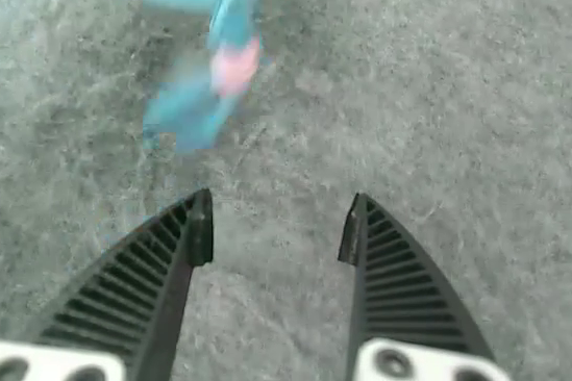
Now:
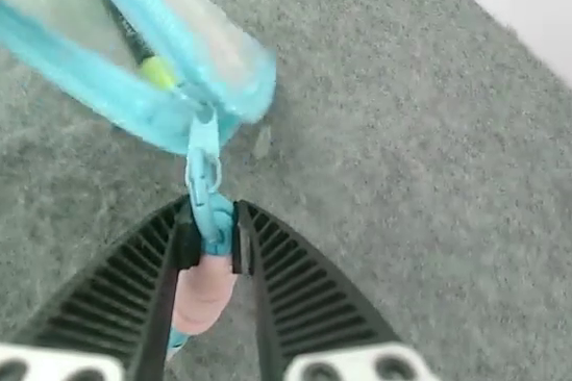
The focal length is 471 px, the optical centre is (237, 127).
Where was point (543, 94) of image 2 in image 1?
out of view
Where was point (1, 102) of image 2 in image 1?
[25, 75]
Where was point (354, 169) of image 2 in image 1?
[392, 74]
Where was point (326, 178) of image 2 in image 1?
[362, 89]
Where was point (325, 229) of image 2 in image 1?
[369, 141]
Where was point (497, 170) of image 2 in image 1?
[553, 46]
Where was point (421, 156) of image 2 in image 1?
[464, 47]
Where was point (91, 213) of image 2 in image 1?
[131, 164]
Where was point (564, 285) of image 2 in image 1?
out of view
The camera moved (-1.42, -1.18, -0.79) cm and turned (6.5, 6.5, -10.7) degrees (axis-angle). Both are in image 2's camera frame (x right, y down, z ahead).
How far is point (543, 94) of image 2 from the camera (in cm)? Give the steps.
Match in image 1: out of view, so can't triangulate
Depth by eye ≈ 37.7 cm
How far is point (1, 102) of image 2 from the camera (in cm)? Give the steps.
Match in image 1: (25, 75)
Lens distortion: small
Corrected for the turn = (25, 75) rotated by (-6.5, -6.5, 10.7) degrees = (-31, 82)
Shift in x = -31 − 1 = -32 px
Pixels from centre = -31 − 237 = -268 px
Depth = (focal length × move right − pixels from centre × move ahead) ÷ shift = (471 × (-1.42) − (-268) × (-0.79)) ÷ (-32) = (-668.82 − 211.72) ÷ (-32) = -880.54 ÷ (-32) = 27.5 cm
